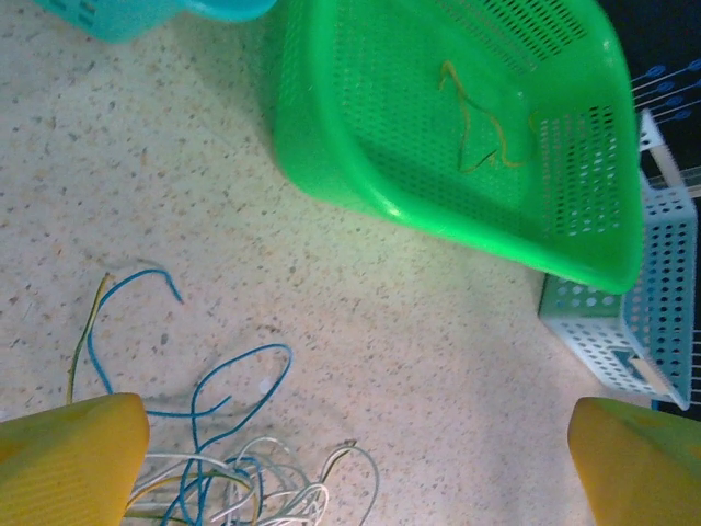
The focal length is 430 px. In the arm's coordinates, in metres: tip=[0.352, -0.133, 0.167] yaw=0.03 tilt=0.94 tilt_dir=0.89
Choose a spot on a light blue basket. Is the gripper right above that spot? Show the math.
Light blue basket: pixel (113, 21)
Going straight down, the gripper lands at: (149, 375)
Offset right in the picture ≈ -0.039 m
Offset up in the picture ≈ 0.153 m
Picture right, in the arm's axes = (cos(yaw), sin(yaw)) = (cos(0.03), sin(0.03)) = (1.000, 0.030)
Picture up, in the arm's axes = (-sin(yaw), cos(yaw)) = (-0.030, 1.000)
Move = offset right × picture right + offset up × picture up = -0.039 × (1.000, 0.030) + 0.153 × (-0.030, 1.000) = (-0.044, 0.152) m
Target = tip + move = (0.352, -0.133) + (-0.044, 0.152) = (0.308, 0.019) m
Distance to move = √((-0.044)² + 0.152²) = 0.158 m
Lined up (within 0.02 m)? 0.158 ≥ 0.02, so no
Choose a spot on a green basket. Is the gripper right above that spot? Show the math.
Green basket: pixel (539, 189)
Going straight down, the gripper lands at: (149, 375)
Offset right in the picture ≈ 0.366 m
Offset up in the picture ≈ 0.179 m
Picture right, in the arm's axes = (cos(yaw), sin(yaw)) = (cos(0.03), sin(0.03)) = (1.000, 0.030)
Picture up, in the arm's axes = (-sin(yaw), cos(yaw)) = (-0.030, 1.000)
Move = offset right × picture right + offset up × picture up = 0.366 × (1.000, 0.030) + 0.179 × (-0.030, 1.000) = (0.361, 0.190) m
Target = tip + move = (0.352, -0.133) + (0.361, 0.190) = (0.713, 0.057) m
Distance to move = √(0.361² + 0.190²) = 0.408 m
Lined up (within 0.02 m)? 0.408 ≥ 0.02, so no
